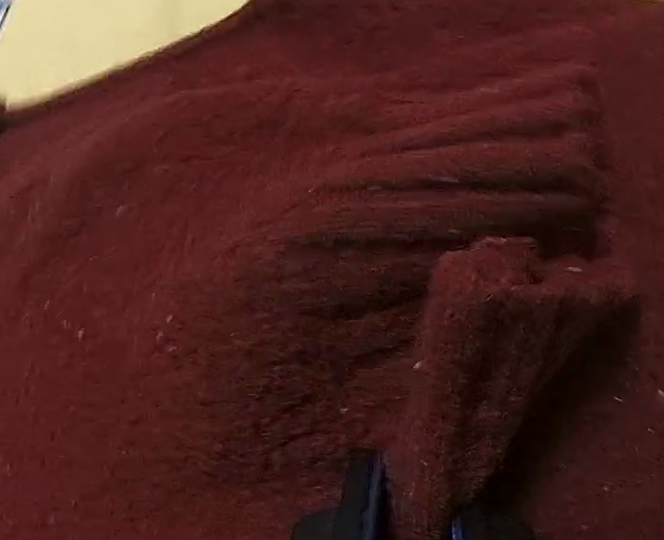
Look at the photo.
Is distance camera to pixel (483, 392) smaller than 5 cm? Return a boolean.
false
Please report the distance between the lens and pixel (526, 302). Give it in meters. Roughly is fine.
Roughly 0.10 m.
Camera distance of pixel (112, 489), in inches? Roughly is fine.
Looks like 5 in.
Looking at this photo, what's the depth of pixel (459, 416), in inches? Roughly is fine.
Maybe 4 in.
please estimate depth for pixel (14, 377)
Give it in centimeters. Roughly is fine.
The camera is 17 cm from pixel (14, 377).
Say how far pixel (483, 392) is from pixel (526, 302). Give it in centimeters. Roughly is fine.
Roughly 2 cm in a straight line.
